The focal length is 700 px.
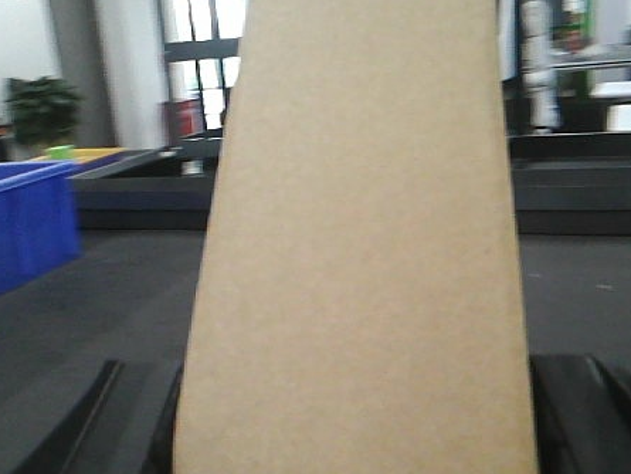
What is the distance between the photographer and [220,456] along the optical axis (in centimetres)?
9.1

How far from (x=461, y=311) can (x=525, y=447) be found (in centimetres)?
1.8

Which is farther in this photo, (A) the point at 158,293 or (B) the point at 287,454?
(A) the point at 158,293

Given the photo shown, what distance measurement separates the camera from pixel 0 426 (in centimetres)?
69.2

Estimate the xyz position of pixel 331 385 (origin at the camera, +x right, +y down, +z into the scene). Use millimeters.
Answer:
(2, 19, 90)

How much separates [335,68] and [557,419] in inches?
2.24

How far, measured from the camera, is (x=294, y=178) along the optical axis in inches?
3.87

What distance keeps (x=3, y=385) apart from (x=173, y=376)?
0.748 m

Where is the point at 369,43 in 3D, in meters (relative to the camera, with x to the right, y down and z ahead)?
(0.008, -0.028, 0.102)

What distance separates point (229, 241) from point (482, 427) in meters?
0.042

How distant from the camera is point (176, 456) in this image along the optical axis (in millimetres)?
93

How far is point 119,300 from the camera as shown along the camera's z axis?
97.2 cm

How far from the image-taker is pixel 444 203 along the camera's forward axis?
0.312 feet

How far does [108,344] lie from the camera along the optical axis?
2.736 ft

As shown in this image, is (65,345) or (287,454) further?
(65,345)

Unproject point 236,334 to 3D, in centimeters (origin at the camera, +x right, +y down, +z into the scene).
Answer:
(-1.0, 1.3, 9.4)

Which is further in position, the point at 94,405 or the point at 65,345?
the point at 65,345

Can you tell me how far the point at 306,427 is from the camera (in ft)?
0.292

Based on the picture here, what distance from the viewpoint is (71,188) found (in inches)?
48.10

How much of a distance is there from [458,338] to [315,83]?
42 mm

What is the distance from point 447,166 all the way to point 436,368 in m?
0.027
